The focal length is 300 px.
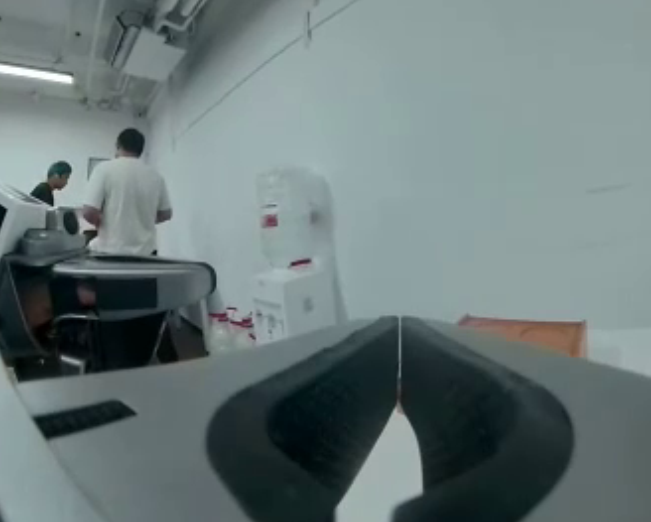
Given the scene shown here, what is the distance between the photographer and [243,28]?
1887 mm

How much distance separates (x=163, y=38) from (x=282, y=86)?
172.2 cm

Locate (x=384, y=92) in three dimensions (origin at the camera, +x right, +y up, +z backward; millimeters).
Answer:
(211, 666, -1054)

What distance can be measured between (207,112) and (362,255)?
6.731 feet

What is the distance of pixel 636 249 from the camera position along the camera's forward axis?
546mm

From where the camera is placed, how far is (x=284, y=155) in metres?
1.611

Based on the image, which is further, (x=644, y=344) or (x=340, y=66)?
(x=340, y=66)

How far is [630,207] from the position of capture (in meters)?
0.533

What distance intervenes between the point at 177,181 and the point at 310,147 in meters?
2.281

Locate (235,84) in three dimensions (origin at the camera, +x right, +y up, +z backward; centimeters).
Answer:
(-73.4, 123.9, -199.9)

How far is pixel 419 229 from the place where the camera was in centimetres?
105.7

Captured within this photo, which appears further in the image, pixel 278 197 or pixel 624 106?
pixel 278 197

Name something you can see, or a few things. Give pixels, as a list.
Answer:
- orange box (528, 336)

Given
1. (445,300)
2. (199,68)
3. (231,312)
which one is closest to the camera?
(445,300)

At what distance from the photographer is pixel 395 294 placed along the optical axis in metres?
1.197

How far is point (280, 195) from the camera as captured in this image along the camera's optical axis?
1324mm

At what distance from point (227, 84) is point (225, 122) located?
0.308 metres

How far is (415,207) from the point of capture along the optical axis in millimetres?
1051
